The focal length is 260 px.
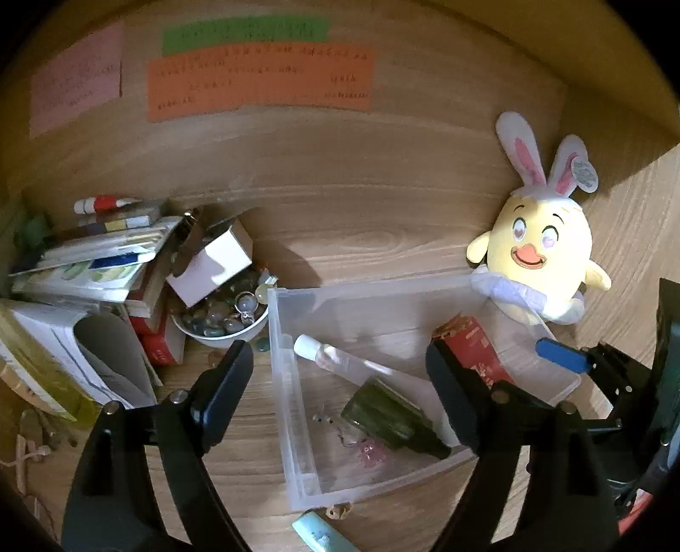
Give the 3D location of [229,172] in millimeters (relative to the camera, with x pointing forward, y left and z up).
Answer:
(218, 104, 96)

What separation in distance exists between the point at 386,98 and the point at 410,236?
0.17 m

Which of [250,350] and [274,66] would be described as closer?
[250,350]

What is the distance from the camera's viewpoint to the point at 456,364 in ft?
0.29

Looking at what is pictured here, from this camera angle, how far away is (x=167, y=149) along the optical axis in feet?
0.60

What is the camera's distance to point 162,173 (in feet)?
0.64

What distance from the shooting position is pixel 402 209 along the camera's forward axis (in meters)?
0.29

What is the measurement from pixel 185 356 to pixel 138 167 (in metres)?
0.20

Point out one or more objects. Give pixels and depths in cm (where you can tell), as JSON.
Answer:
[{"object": "clear plastic bin", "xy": [293, 408]}, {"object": "dark green bottle", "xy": [391, 418], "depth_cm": 16.0}, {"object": "white-capped clear bottle", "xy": [336, 361]}]

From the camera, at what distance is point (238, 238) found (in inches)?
7.92

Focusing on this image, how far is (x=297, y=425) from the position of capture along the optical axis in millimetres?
177

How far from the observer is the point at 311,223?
10.91 inches

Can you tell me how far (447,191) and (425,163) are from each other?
0.175ft

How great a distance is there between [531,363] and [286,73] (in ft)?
1.22

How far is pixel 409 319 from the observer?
0.27 metres

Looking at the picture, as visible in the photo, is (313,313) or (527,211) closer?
(313,313)

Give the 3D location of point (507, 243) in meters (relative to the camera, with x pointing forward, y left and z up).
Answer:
(0.280, -0.213, 0.039)

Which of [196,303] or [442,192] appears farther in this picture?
[442,192]
